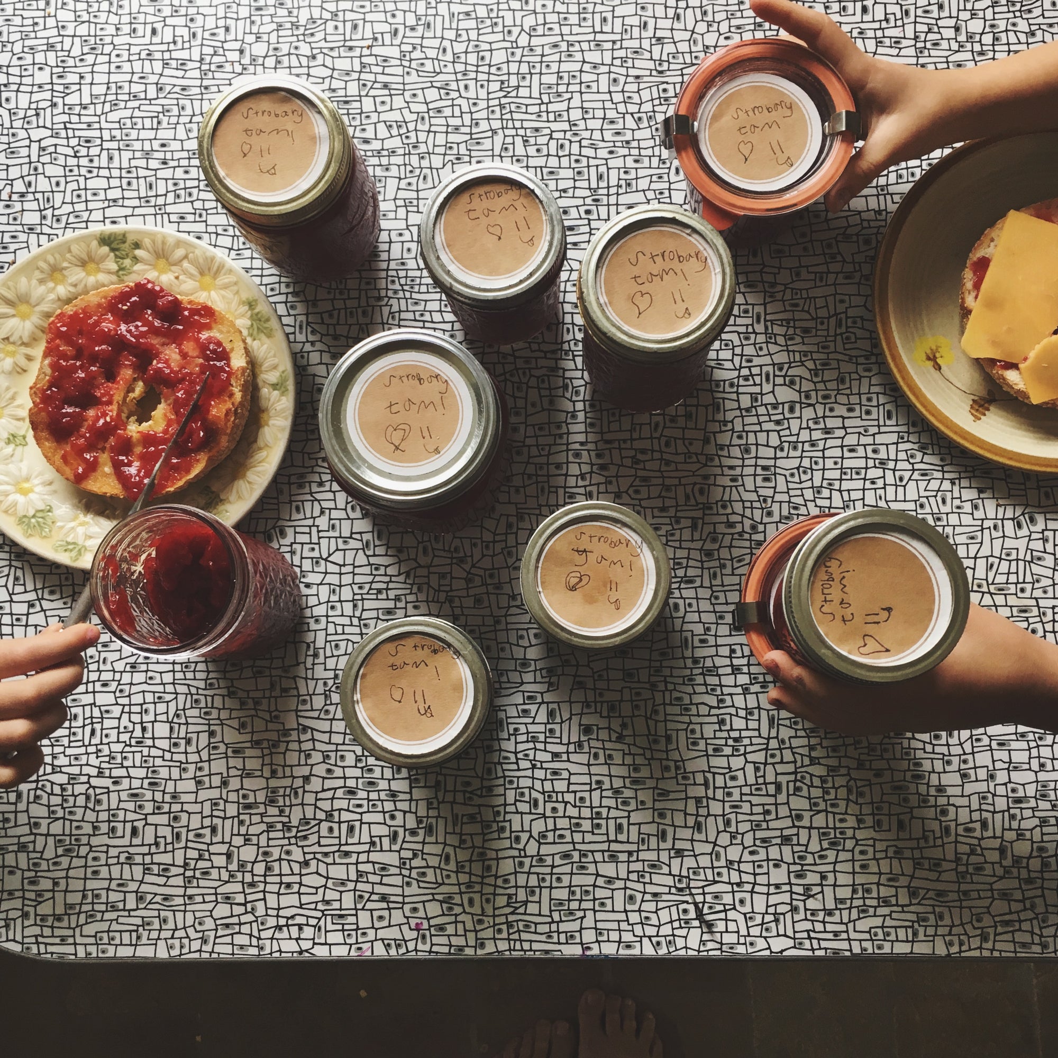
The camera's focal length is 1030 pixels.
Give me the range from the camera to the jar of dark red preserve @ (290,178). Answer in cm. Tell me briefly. About 44.3 centimetres.
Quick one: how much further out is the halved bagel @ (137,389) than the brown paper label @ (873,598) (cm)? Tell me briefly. Close to 7.9 centimetres.
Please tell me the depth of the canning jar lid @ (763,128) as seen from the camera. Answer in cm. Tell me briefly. It's about 46.7 centimetres away.
